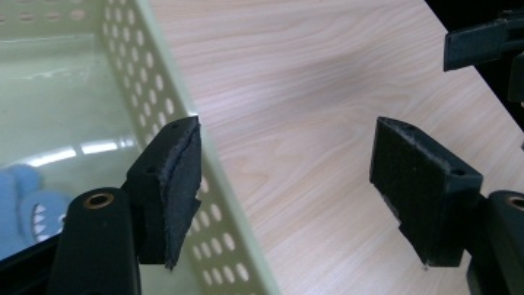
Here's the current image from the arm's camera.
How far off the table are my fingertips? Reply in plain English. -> To bring its tips level with the table, the hand must descend 13.2 centimeters.
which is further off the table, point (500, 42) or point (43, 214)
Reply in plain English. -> The one that's higher is point (500, 42).
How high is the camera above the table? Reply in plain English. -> The camera is 22.2 centimeters above the table.
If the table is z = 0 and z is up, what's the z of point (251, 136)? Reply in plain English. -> Relative to the table, the height of point (251, 136) is 0.0 centimeters.
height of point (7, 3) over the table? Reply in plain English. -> Point (7, 3) is 3.4 centimeters above the table.
